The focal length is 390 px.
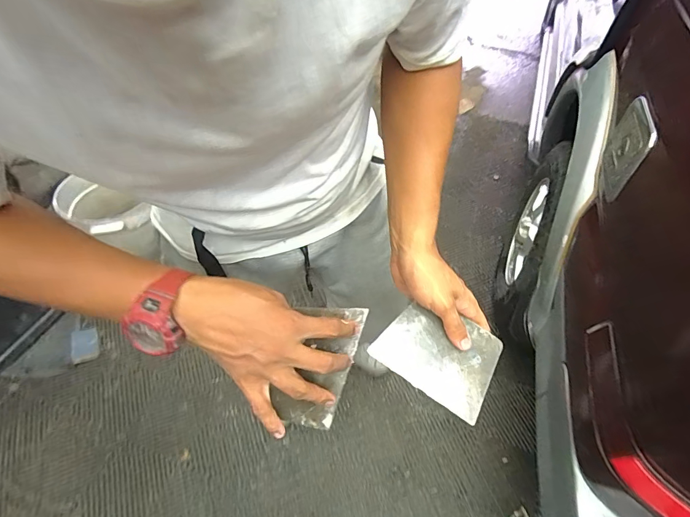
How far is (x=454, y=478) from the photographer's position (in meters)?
1.123

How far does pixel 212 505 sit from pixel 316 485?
28.5cm

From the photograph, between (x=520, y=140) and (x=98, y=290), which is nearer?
(x=98, y=290)

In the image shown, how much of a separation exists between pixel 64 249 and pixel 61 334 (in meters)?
1.263

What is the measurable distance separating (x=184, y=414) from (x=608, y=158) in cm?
132.5

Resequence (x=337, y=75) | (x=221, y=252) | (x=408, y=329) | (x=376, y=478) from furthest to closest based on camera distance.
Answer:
1. (x=376, y=478)
2. (x=221, y=252)
3. (x=408, y=329)
4. (x=337, y=75)

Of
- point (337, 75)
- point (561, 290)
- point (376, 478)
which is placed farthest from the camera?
point (376, 478)

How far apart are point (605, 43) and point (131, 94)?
3.466 ft

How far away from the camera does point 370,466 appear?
3.787 feet

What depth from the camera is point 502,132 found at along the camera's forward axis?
2182 millimetres

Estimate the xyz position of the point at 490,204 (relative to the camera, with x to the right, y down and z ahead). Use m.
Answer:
(0.702, -0.256, 1.791)

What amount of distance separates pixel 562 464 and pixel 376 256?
0.447 metres

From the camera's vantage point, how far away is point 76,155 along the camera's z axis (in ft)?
0.959

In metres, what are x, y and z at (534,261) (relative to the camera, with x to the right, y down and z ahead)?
(0.515, 0.009, 1.004)

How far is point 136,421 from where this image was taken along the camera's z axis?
125.2 centimetres

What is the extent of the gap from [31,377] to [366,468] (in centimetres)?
108.7

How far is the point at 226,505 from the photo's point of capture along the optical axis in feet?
3.635

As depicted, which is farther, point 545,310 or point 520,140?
point 520,140

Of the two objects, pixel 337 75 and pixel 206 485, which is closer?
pixel 337 75

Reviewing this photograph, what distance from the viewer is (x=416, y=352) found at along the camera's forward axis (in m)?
0.445

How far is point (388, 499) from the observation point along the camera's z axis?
1.101m

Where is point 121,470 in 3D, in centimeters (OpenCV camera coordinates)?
(-63.0, 60.6, 117.3)

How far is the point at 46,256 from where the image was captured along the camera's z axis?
14.00 inches
